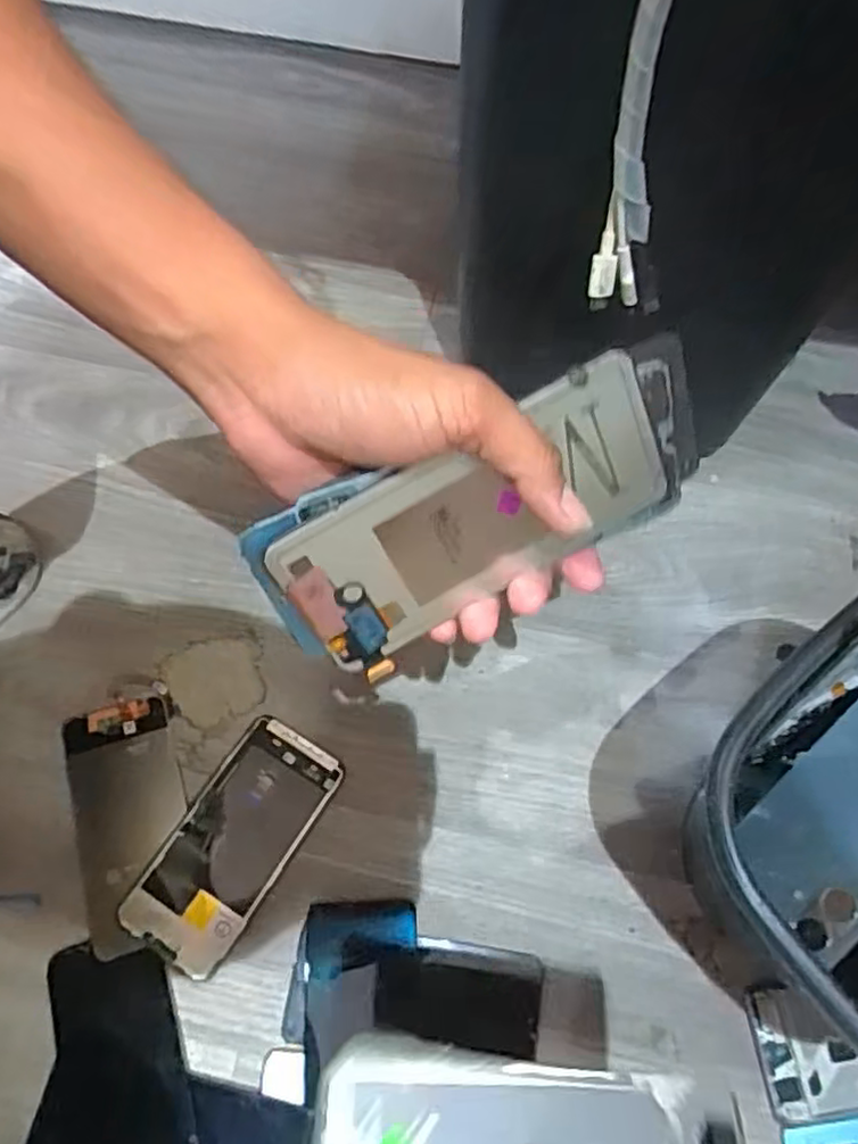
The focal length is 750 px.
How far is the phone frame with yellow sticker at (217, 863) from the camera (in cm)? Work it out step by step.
Edge pixels: (309, 739), (159, 953)
Physical size ~ 17.2 cm
Size in pixels = sqrt((309 - 159)**2 + (953 - 739)**2) = 261 px
Depth = focal length * physical size / size in pixels = 750 * 17.2 / 261 = 49.4 cm
